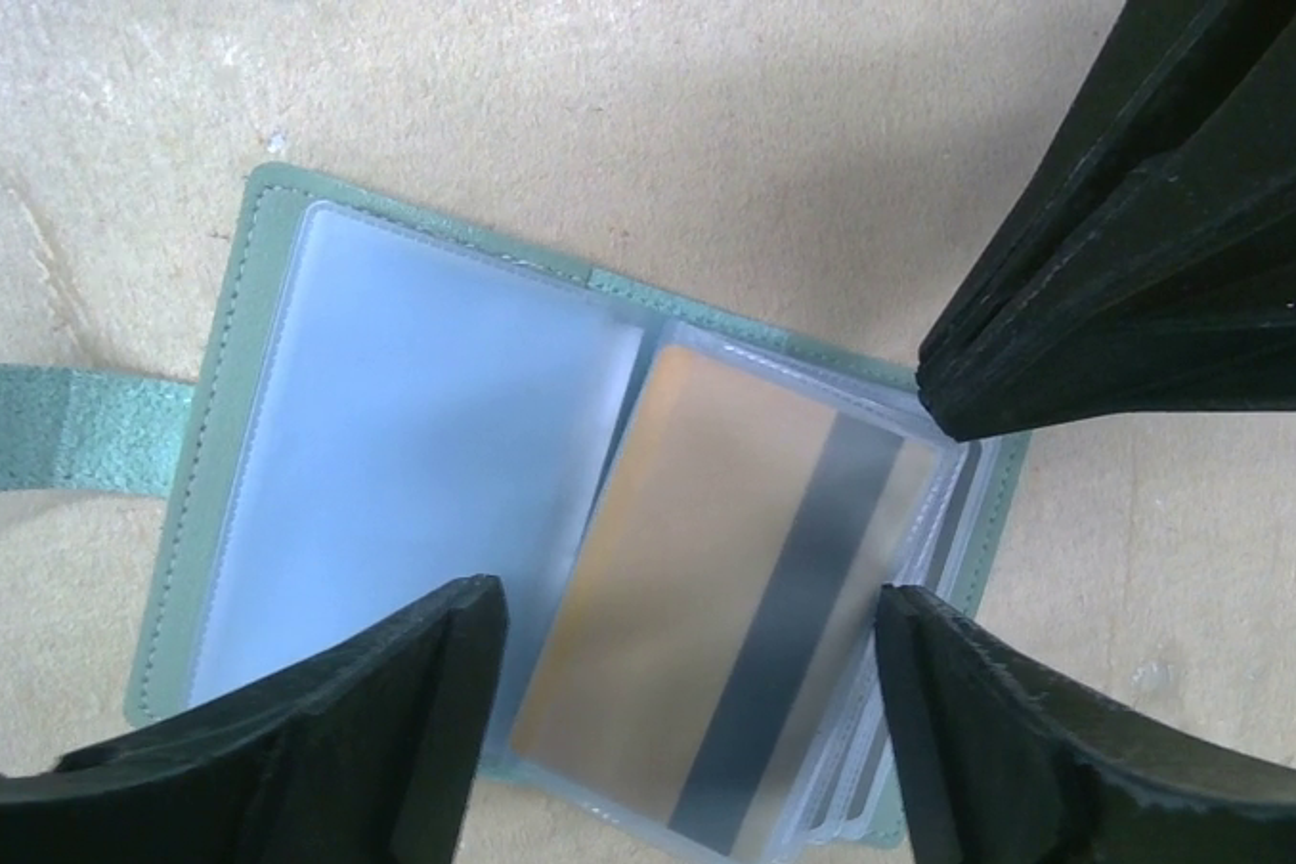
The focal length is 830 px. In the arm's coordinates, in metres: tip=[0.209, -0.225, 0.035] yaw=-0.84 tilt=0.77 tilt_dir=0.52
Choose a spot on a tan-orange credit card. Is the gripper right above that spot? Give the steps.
Tan-orange credit card: pixel (761, 497)
Going straight down, the gripper lands at: (688, 599)
Error right in the image ≈ 0.012 m
Error up in the image ≈ 0.019 m
Image right, in the arm's axes = (cos(yaw), sin(yaw)) = (cos(-0.84), sin(-0.84)) = (0.667, -0.745)
Image up, in the arm's axes = (-sin(yaw), cos(yaw)) = (0.745, 0.667)
Move = error right × image right + error up × image up = 0.012 × (0.667, -0.745) + 0.019 × (0.745, 0.667) = (0.022, 0.004) m
Target = tip + move = (0.209, -0.225) + (0.022, 0.004) = (0.231, -0.221) m
Length of the move = √(0.022² + 0.004²) = 0.022 m
Lined up (within 0.02 m)? 0.022 ≥ 0.02, so no
